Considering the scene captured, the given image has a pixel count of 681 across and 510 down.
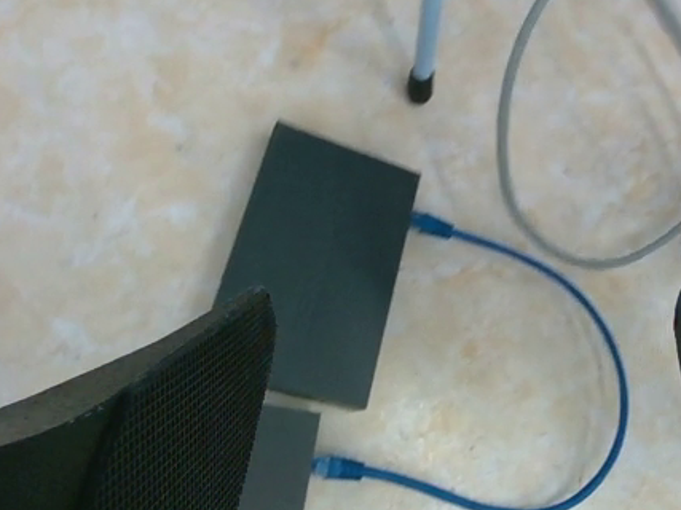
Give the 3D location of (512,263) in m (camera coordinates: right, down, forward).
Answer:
(0.126, 0.007, 0.491)

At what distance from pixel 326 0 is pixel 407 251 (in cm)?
19.6

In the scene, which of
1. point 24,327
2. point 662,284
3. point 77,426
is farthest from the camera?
point 662,284

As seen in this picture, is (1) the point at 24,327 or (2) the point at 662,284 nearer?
(1) the point at 24,327

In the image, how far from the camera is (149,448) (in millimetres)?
99

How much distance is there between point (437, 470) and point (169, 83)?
0.299m

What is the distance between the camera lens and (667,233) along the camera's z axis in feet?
1.735

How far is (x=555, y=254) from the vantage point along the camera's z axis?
0.500 metres

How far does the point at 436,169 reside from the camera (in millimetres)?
495

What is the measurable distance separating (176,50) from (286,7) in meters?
0.085

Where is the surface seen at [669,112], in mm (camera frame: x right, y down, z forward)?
(294, -128, 572)

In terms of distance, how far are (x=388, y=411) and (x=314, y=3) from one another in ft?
0.963

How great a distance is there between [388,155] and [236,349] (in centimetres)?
37.2

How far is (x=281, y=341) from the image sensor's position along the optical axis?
0.411 meters

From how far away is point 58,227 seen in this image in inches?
16.68

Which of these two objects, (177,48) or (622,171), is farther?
(622,171)

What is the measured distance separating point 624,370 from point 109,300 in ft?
1.151

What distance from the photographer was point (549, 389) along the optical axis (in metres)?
0.471

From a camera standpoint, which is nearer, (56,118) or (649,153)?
(56,118)

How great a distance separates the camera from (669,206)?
0.544 meters

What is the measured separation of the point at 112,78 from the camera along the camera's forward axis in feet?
1.488

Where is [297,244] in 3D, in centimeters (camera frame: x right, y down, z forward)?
(-2.4, -0.7, 42.9)

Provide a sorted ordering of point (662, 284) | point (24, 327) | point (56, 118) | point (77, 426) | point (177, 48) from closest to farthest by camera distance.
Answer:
point (77, 426), point (24, 327), point (56, 118), point (177, 48), point (662, 284)
